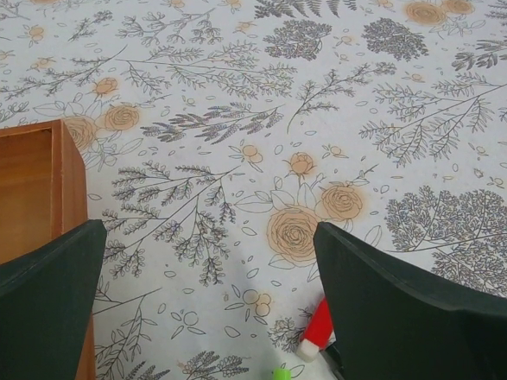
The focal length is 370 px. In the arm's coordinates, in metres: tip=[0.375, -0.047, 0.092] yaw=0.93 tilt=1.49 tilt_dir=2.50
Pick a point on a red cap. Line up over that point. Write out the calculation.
Red cap: pixel (318, 327)
Going straight down, the gripper lands at: (211, 296)
Offset right in the image: about 0.057 m
Offset up in the image: about -0.021 m
Image right, in the arm's axes = (cos(yaw), sin(yaw)) = (cos(0.93), sin(0.93)) = (0.598, 0.802)
Image up, in the arm's axes = (-sin(yaw), cos(yaw)) = (-0.802, 0.598)
Move = offset right * image right + offset up * image up = 0.057 * (0.598, 0.802) + (-0.021) * (-0.802, 0.598) = (0.051, 0.033) m
Target = tip + move = (0.375, -0.047) + (0.051, 0.033) = (0.426, -0.014) m
Distance to move = sqrt(0.051^2 + 0.033^2) = 0.061 m
Lined up already (within 0.02 m)? 0.061 >= 0.02, so no
